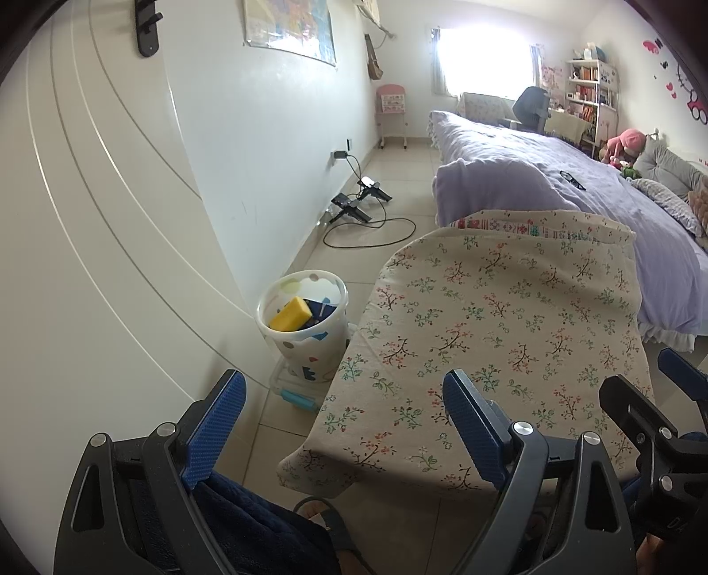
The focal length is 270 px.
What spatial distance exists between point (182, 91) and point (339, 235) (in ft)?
3.32

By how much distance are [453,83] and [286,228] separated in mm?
2907

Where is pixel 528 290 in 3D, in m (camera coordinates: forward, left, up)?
(0.460, -0.368, 0.016)

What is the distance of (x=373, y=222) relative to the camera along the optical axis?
140.4 centimetres

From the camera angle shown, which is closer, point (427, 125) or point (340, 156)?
point (340, 156)

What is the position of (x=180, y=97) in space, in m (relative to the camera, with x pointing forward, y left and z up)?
(0.409, 0.381, 0.464)

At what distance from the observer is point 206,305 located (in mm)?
476

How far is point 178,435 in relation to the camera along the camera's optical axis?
0.07 meters

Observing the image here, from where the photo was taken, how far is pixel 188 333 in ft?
1.38

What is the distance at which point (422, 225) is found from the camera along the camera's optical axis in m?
1.34

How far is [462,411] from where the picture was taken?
0.288ft

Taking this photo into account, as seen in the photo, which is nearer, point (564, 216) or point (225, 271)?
point (564, 216)

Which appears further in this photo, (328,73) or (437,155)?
(437,155)

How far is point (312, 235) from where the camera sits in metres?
1.25

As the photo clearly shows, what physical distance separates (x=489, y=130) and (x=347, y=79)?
1135mm

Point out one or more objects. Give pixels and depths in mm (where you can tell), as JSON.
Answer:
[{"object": "clear box", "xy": [282, 383]}, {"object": "purple-covered bed", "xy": [553, 168], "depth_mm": 613}, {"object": "floral-cloth table", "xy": [509, 336], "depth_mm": 395}, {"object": "tiled floor", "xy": [398, 186], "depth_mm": 1791}, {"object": "spotted bin", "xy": [305, 327]}]

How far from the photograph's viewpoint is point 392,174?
2.01 meters

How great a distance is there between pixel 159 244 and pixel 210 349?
230mm
